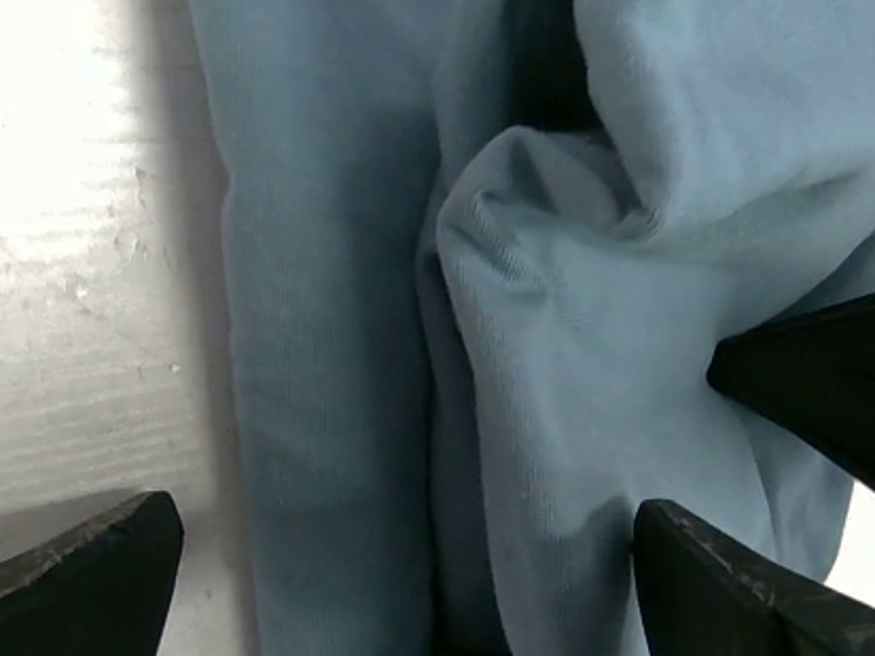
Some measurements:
The straight-line distance between the gripper tips and the blue fabric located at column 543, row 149 is 68 mm.
